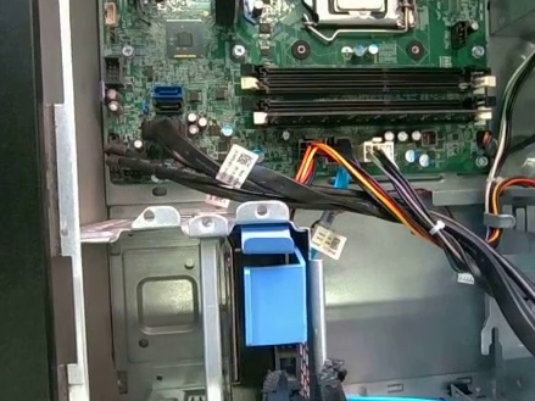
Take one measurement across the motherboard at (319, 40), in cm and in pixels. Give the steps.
Actual size ≈ 24.5 cm
Edge pixels: (102, 40), (485, 40)
Apparent size = 485 − 102 = 383 px
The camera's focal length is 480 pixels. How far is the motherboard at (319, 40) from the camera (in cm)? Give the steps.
Depth = focal length × actual size / apparent size = 480 × 24.5 / 383 = 30.7 cm
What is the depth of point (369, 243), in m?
0.328
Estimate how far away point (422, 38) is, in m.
0.312
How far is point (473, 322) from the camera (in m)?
0.340
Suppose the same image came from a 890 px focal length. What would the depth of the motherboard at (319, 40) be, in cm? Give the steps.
Depth = focal length × actual size / apparent size = 890 × 24.5 / 383 = 56.9 cm
